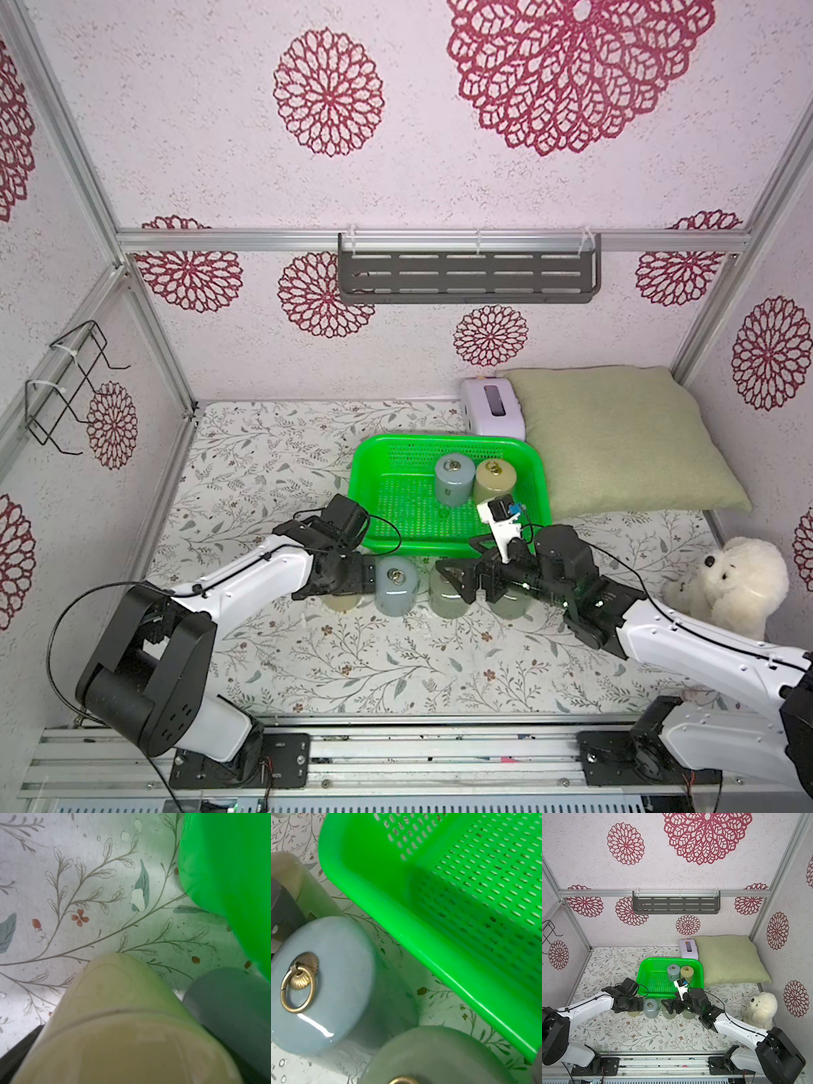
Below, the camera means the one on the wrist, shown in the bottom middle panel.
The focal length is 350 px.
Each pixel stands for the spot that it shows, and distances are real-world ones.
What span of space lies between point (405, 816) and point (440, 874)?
60mm

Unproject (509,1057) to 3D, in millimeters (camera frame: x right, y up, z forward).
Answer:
(65, -62, 248)

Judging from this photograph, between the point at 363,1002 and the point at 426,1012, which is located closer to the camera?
the point at 363,1002

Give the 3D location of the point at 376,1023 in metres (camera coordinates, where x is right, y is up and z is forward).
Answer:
(-0.019, -0.039, 0.216)

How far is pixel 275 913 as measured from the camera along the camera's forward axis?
0.211 m

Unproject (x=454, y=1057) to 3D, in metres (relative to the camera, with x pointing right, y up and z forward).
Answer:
(0.020, -0.043, 0.167)

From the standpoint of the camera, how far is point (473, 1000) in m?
0.162

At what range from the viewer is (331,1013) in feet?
0.650

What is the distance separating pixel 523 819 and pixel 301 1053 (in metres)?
0.259

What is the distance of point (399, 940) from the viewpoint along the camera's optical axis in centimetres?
18.9

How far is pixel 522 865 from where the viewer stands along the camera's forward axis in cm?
29.3

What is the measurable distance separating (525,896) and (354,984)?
0.520ft

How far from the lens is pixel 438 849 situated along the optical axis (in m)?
0.328

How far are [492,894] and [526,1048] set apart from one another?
16.5 centimetres

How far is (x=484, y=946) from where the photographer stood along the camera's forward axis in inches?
10.94

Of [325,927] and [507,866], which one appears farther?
[507,866]

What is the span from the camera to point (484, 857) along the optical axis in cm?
30.9

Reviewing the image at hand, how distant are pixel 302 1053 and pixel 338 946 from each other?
5.9 centimetres

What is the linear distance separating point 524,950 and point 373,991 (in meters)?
0.124

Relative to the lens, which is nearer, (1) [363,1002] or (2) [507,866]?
(1) [363,1002]

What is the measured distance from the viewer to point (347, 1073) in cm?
25.6
